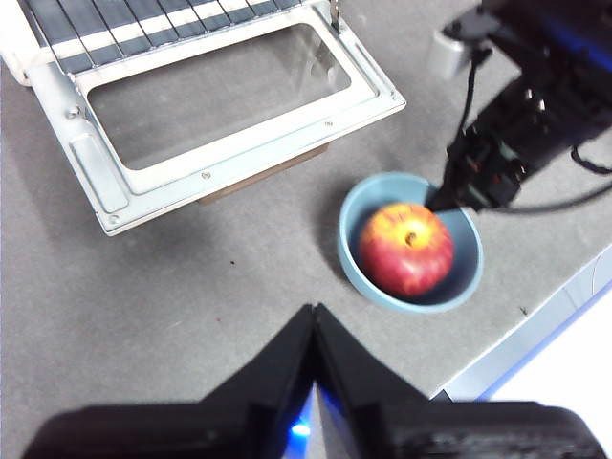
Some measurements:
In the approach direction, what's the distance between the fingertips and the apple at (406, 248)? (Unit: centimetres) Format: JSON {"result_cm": 20.3}
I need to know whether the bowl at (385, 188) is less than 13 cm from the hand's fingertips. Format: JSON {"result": false}
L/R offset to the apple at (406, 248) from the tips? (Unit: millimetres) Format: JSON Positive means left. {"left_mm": -71}
